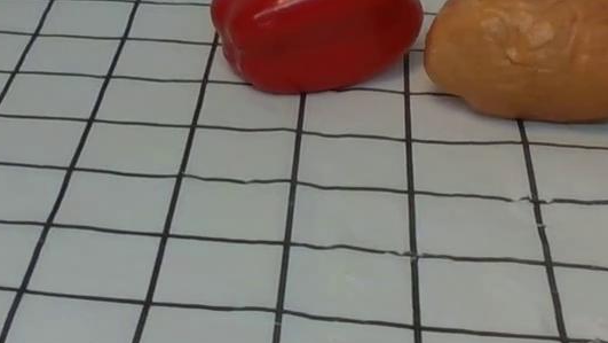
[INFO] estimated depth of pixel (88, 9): 53 cm
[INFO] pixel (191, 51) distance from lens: 50 cm
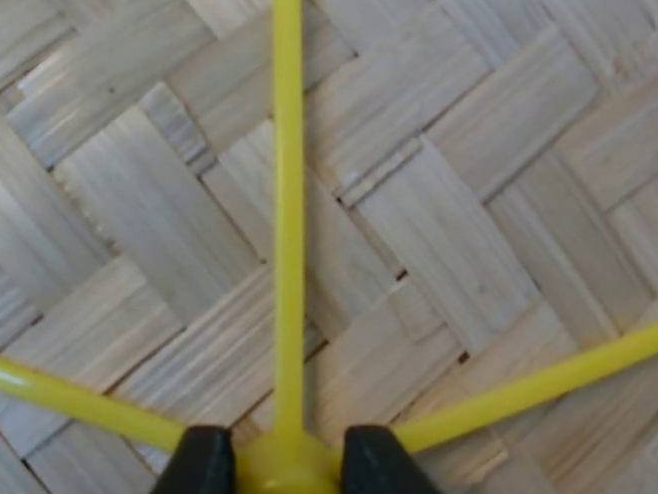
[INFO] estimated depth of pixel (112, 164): 11 cm
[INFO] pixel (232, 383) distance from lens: 11 cm
